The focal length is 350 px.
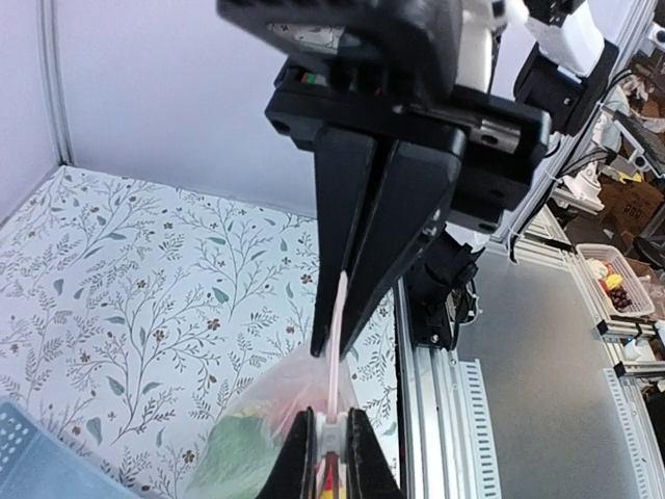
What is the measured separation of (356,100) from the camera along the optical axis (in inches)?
4.20

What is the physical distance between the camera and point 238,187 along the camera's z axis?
2.265 feet

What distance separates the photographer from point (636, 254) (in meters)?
1.859

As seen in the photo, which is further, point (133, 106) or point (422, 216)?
point (133, 106)

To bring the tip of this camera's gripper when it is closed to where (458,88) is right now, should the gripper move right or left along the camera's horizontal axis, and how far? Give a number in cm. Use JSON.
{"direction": "right", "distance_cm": 4.1}

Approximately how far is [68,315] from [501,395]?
637mm

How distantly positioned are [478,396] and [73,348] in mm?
561

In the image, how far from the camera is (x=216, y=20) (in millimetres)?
471

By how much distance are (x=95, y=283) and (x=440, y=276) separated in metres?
0.501

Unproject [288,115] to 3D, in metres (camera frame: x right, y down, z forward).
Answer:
(-0.014, -0.044, 0.116)

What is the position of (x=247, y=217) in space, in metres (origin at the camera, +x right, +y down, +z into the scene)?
(-0.144, -0.047, 0.613)

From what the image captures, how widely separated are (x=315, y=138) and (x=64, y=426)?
1.391 ft

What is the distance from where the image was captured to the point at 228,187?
691mm

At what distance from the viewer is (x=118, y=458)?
290mm

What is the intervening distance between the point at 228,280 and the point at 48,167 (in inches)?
20.03

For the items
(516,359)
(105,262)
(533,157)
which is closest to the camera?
(533,157)

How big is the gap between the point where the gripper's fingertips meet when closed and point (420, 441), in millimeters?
375

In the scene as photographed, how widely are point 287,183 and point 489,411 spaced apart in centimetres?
53.8

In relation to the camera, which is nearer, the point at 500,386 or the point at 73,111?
the point at 500,386

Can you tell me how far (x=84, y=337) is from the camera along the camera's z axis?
376 millimetres

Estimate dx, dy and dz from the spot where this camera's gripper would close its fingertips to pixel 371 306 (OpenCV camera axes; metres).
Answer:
(0.013, -0.032, 0.020)

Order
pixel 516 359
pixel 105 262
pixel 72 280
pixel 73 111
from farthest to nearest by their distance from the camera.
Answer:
pixel 73 111, pixel 516 359, pixel 105 262, pixel 72 280

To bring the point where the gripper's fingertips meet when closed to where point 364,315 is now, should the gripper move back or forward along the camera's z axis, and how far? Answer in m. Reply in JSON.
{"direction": "forward", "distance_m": 0.020}

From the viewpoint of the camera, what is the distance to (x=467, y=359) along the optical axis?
1.642ft

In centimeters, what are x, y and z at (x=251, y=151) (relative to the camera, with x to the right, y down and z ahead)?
(-14.5, -17.5, 63.8)

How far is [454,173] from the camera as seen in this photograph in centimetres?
9.8
